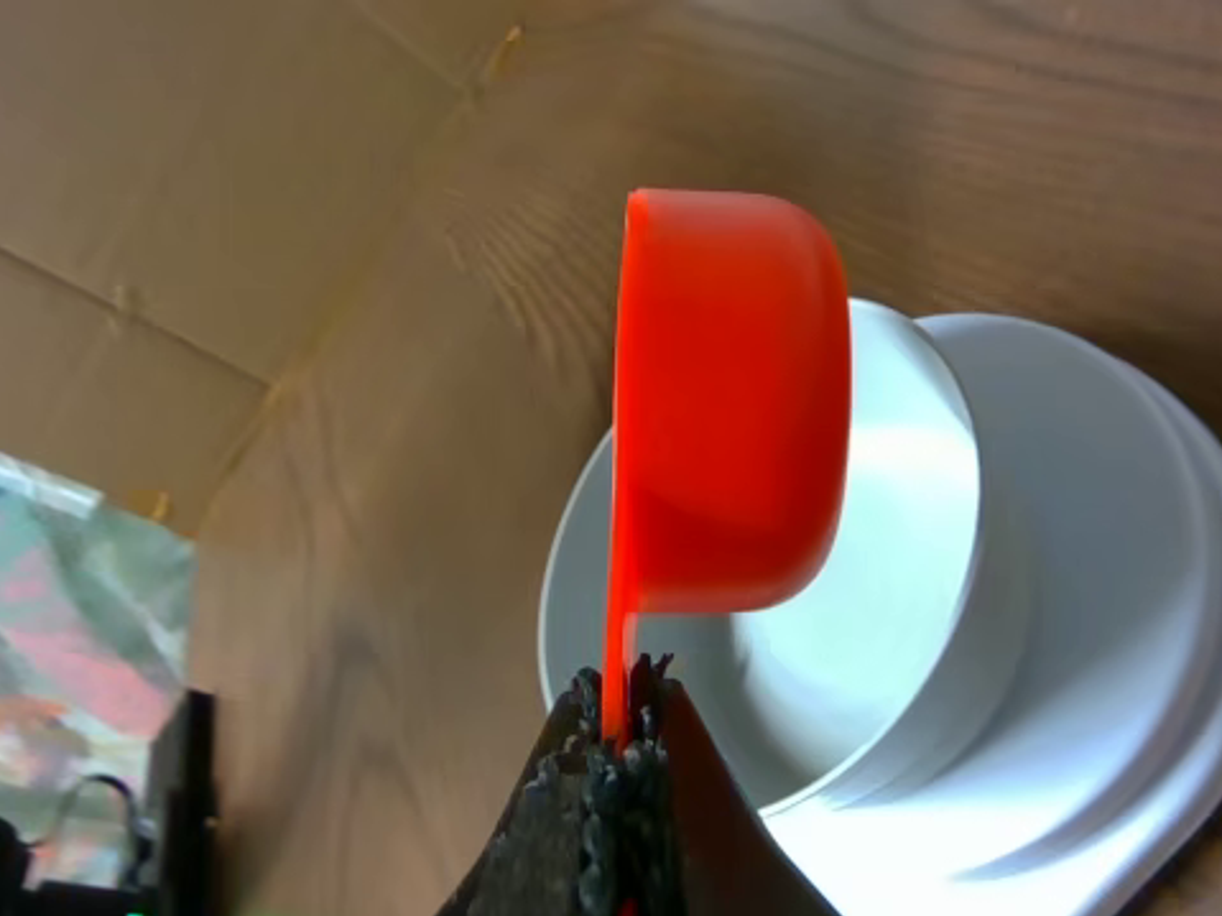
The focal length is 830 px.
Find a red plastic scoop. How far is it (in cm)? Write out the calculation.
Pixel: (736, 315)
Edge pixels: (616, 465), (843, 475)
Size in pixels = √((843 - 616)² + (475 - 465)²) = 227 px
Physical size ≈ 2.7 cm
Distance = focal length · physical size / size in pixels = 830 · 2.7 / 227 = 9.9 cm
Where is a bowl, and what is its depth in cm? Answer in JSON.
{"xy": [848, 679], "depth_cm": 19.3}
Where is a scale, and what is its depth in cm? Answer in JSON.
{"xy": [1034, 833], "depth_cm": 15.4}
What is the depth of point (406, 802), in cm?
38.2
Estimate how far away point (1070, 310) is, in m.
0.237
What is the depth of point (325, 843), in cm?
42.2
